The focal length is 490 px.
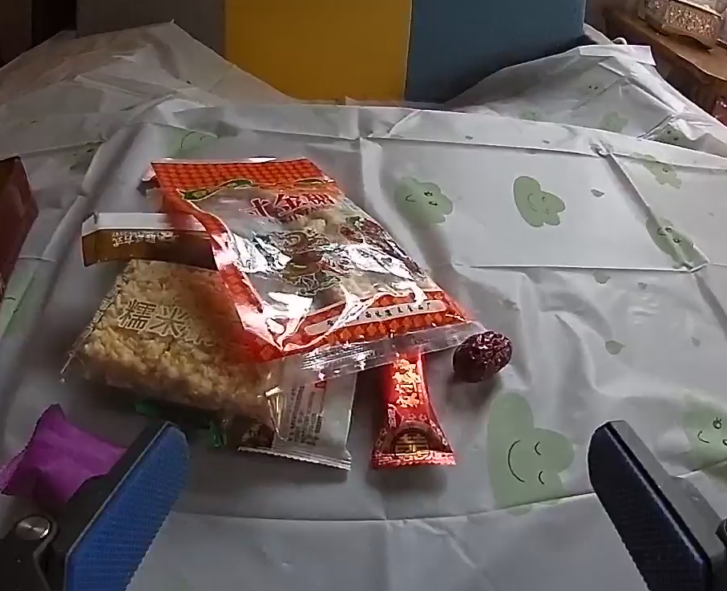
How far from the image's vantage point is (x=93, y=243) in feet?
0.792

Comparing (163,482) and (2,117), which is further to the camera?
(2,117)

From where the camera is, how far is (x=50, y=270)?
11.71 inches

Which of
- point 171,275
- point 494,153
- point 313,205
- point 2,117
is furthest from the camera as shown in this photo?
point 2,117

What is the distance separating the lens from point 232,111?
18.34 inches

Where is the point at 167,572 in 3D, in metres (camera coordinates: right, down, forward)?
(-0.084, 0.117, 0.174)

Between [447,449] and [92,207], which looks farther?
[92,207]

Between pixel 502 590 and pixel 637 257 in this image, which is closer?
pixel 502 590

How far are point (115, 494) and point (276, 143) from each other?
0.379 metres

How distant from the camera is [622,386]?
25.5cm

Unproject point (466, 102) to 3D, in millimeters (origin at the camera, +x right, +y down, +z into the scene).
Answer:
(200, -377, 899)

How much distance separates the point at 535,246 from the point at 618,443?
0.268m

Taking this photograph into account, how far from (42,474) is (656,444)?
0.298 m

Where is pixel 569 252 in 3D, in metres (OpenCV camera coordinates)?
(0.152, -0.031, 0.341)

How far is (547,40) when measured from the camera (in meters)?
0.868

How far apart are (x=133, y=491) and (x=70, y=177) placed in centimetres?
38.4

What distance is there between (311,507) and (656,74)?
0.956 metres

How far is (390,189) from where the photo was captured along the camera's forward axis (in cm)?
38.1

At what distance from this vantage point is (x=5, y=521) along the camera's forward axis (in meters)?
0.174

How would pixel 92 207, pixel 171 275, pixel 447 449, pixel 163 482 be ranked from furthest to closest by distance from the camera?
pixel 92 207
pixel 171 275
pixel 447 449
pixel 163 482

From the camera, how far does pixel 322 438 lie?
0.218 metres

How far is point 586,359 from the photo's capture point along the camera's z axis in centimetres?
26.9

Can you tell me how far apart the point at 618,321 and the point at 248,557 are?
0.258m
